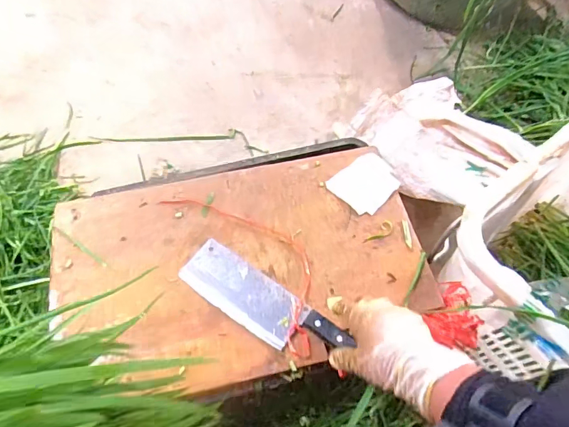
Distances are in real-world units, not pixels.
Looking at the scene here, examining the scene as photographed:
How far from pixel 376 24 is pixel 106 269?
109.5cm

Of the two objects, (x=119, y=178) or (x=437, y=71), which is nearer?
(x=119, y=178)

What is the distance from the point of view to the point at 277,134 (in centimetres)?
106.7

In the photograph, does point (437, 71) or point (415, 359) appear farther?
point (437, 71)

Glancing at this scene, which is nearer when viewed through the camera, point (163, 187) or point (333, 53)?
point (163, 187)

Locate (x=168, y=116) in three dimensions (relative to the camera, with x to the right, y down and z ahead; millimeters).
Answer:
(-296, -247, 1086)

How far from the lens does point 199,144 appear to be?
1.052 meters

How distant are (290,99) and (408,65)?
0.364m

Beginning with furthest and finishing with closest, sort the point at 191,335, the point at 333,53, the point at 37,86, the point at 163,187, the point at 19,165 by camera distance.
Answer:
the point at 333,53
the point at 37,86
the point at 19,165
the point at 163,187
the point at 191,335

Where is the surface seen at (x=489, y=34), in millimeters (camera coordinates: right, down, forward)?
(605, -526, 1250)

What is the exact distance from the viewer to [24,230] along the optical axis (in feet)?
2.820

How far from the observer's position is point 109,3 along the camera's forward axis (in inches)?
50.22

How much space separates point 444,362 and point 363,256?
0.231 metres

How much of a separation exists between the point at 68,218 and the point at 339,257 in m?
0.391

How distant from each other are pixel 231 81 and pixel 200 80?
0.083 metres

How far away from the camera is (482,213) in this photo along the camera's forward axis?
0.540 meters

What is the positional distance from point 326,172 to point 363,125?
0.118 metres

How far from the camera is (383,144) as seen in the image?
2.285 ft

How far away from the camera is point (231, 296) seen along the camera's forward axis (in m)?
0.557

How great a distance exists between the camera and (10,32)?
47.28 inches

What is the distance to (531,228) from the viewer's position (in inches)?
34.02

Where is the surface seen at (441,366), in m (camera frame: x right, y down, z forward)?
(0.137, 0.134, 0.370)

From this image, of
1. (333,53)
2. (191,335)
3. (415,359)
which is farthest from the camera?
(333,53)
